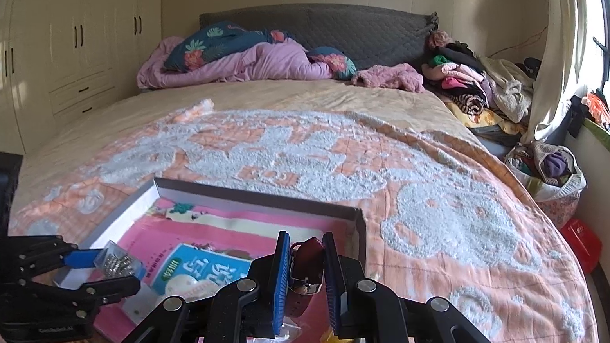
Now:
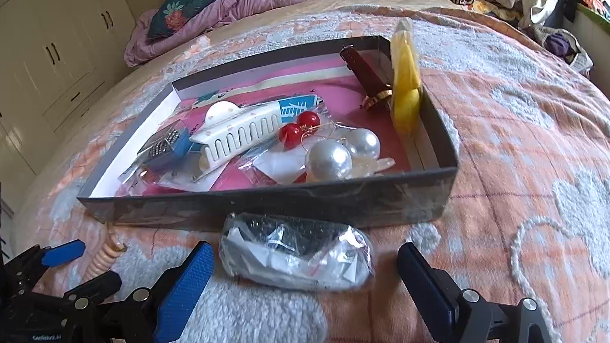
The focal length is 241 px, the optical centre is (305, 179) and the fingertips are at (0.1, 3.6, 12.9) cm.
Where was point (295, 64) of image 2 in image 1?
[269, 212]
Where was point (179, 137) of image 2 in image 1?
[135, 271]
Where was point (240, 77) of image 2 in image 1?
[217, 202]
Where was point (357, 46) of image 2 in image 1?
[334, 213]
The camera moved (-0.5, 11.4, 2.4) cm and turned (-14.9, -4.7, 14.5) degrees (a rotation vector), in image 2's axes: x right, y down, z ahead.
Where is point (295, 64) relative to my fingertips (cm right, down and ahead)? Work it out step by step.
In image 1: (269, 212)
Lens distortion: too large to triangulate
Estimated depth ≈ 27.5 cm
Right of the camera ≈ -1.3 cm
Down from the camera ≈ -14.3 cm
Offset = (right, down, depth) - fingertips = (-1.3, -14.3, 27.5) - (0.1, 3.6, 12.9) = (-1.4, -17.9, 14.6) cm
Between the fingers? no
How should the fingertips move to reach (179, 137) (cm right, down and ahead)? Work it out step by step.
In image 1: (135, 271)
Lens distortion: too large to triangulate
Estimated depth ≈ 17.4 cm
Right of the camera ≈ -10.3 cm
Down from the camera ≈ -3.5 cm
Offset = (right, down, depth) - fingertips = (-10.3, -3.5, 17.4) - (0.1, 3.6, 12.9) = (-10.4, -7.1, 4.5) cm
Between the fingers? no
